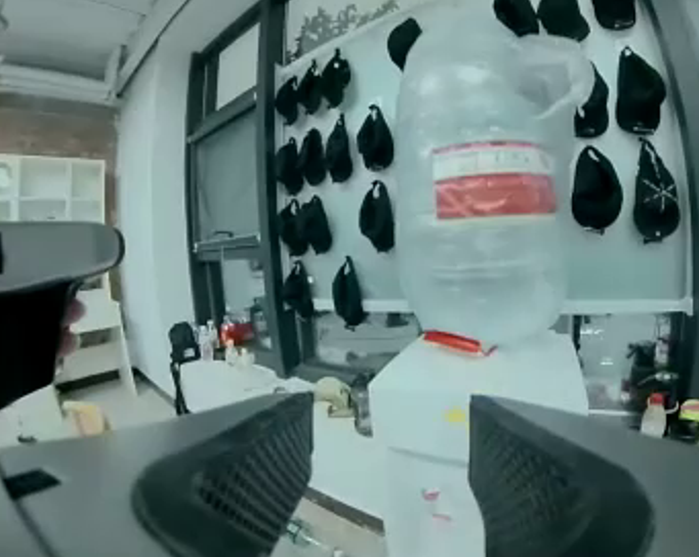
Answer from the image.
distance from pixel (x=224, y=363) to pixel (x=665, y=127)? Answer in centimeters. Roughly is fine. Spell it out.
Two hundred twenty-seven centimetres.
Depth of pixel (x=665, y=127) from the viewer? Answer in centimeters. Roughly is fine. Spell it out.
Fifty-three centimetres.
For this image, is pixel (x=296, y=31) less than 100 centimetres away from the camera?
Nope.
